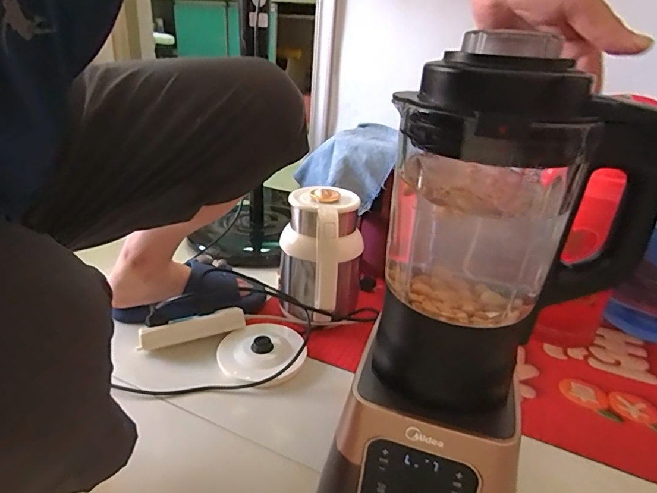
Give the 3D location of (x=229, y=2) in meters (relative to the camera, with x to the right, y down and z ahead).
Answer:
(-0.572, -1.395, 2.494)

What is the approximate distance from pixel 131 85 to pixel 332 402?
19.51 inches

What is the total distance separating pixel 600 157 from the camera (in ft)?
1.08

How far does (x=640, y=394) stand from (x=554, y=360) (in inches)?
5.03

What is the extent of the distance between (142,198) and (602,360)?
31.36 inches

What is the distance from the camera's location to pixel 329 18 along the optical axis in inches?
43.94

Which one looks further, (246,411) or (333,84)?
(333,84)

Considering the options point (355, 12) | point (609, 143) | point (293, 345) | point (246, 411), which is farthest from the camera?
point (355, 12)

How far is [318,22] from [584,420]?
3.445 ft

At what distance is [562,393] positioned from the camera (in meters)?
0.69

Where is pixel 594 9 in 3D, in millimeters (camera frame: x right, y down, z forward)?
(205, -182, 340)

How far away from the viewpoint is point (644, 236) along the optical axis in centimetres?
33.9

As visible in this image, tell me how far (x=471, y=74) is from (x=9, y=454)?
0.34 m

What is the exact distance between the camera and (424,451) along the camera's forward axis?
0.38m

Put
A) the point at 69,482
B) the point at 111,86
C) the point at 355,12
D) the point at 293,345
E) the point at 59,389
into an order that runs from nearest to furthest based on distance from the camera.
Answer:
the point at 59,389, the point at 69,482, the point at 111,86, the point at 293,345, the point at 355,12

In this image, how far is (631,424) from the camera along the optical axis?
638 millimetres

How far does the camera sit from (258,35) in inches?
36.34

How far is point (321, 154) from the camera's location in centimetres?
97.3

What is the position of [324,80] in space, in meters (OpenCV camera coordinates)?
(-0.011, -0.447, 1.176)

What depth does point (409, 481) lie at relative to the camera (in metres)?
0.39

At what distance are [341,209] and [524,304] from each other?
42.6cm

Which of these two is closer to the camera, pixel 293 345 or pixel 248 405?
pixel 248 405

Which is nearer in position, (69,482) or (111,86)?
(69,482)
